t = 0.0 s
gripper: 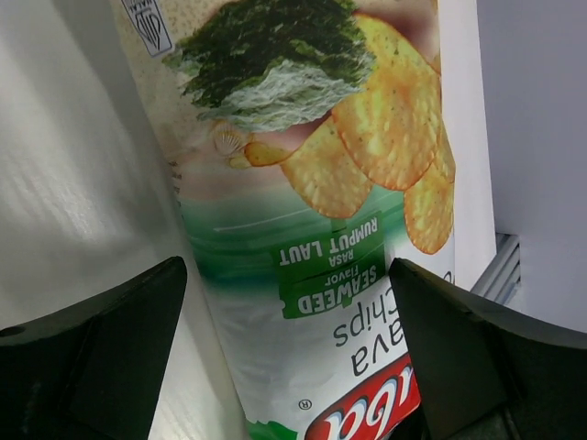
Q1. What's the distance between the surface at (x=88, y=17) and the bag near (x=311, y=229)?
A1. 11.6 cm.

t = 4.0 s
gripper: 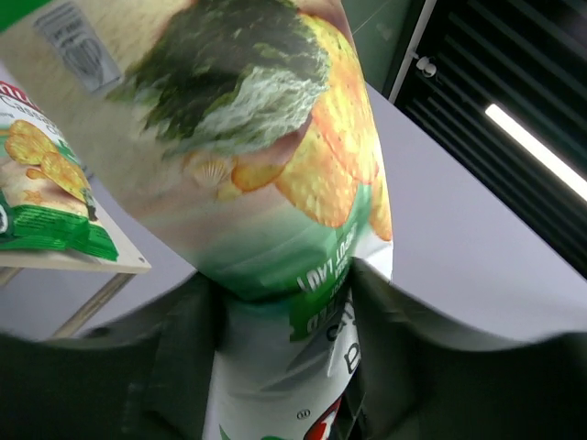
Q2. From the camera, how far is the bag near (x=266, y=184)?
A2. 10.1 cm.

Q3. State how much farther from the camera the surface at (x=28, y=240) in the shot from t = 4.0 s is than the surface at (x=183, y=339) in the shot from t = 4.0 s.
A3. 25.6 cm.

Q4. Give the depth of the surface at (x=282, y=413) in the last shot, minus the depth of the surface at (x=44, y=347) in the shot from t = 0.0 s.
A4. 8.7 cm.

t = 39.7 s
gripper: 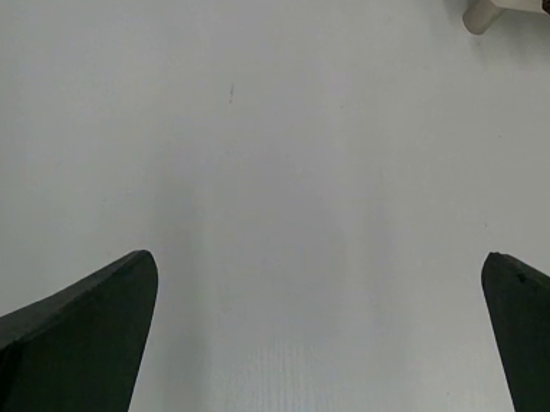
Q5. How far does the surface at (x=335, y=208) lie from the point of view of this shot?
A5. 40.0 cm.

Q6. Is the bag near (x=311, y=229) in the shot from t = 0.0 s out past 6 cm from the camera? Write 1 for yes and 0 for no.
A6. 1

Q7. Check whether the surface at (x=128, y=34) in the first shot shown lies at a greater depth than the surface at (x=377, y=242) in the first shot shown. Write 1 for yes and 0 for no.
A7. 0

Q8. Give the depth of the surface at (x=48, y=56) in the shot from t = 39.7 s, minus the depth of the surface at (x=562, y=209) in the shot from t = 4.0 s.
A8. -175.2 cm.

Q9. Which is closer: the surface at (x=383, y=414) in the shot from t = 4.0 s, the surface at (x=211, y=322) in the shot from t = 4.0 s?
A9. The surface at (x=383, y=414) in the shot from t = 4.0 s.

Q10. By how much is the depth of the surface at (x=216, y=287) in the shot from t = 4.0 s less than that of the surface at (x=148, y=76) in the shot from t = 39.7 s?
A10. 27.5 cm.

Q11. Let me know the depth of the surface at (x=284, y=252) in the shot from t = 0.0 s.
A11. 12.4 cm.

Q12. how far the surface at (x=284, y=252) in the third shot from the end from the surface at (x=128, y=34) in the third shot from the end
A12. 8.4 cm.

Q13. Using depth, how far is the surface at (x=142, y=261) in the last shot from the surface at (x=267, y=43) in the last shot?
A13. 31.9 cm.

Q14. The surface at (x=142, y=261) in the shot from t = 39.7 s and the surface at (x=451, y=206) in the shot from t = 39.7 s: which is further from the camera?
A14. The surface at (x=451, y=206) in the shot from t = 39.7 s.

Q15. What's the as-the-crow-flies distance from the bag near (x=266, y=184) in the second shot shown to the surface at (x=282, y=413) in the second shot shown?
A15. 10.7 cm.

